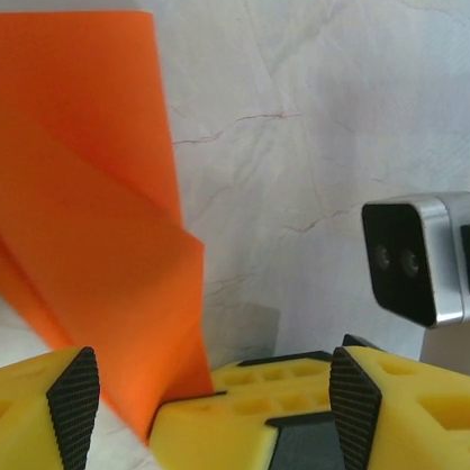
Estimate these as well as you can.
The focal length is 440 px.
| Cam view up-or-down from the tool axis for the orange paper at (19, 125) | up |
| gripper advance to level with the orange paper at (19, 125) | 30 millimetres |
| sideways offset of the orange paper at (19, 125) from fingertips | left: 44 millimetres |
